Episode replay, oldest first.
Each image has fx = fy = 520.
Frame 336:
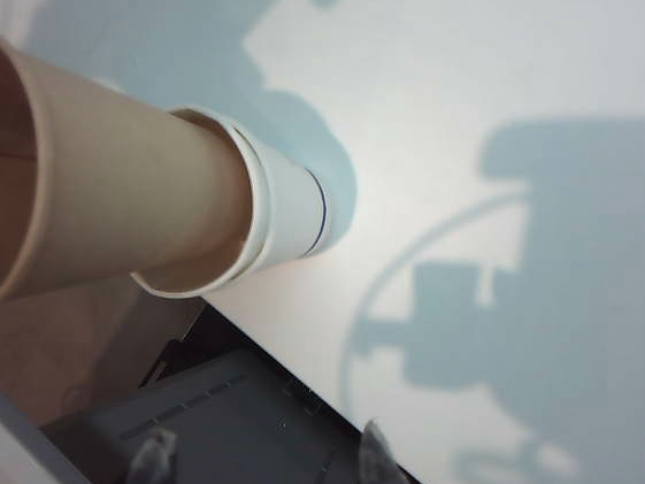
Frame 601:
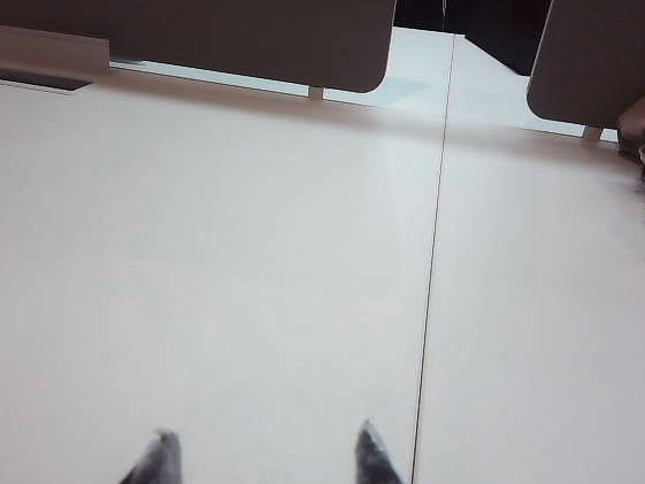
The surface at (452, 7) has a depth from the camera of 258 cm.
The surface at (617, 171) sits 65 cm from the camera.
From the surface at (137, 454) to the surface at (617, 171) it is 63 cm.
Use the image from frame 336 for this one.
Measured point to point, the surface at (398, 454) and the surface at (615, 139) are 20 cm apart.
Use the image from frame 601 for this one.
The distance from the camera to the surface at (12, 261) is 39 cm.
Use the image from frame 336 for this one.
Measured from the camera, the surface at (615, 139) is 25 cm away.
